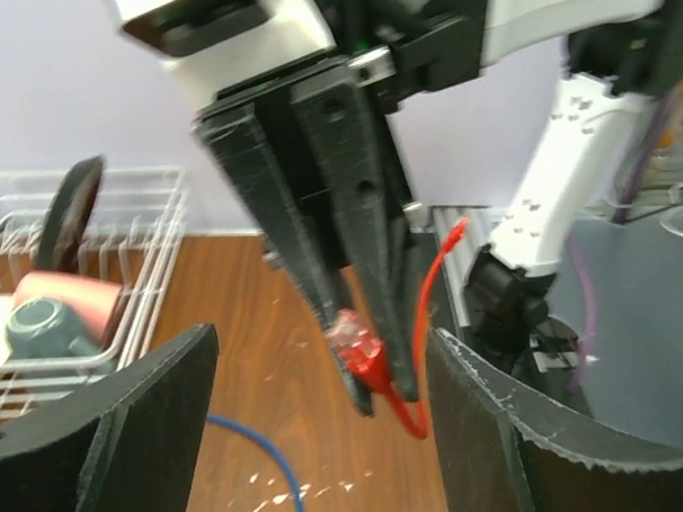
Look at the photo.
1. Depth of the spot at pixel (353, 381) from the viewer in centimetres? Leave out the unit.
19.2
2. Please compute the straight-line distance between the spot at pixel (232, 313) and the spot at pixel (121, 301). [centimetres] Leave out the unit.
15.5
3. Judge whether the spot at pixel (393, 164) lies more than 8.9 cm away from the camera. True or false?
true
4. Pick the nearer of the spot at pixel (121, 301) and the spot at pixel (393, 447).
spot at pixel (393, 447)
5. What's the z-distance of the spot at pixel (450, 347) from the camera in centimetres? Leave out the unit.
12.1
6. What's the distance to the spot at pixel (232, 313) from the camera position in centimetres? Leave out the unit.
69.7
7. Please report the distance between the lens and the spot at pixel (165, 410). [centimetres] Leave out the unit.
10.7
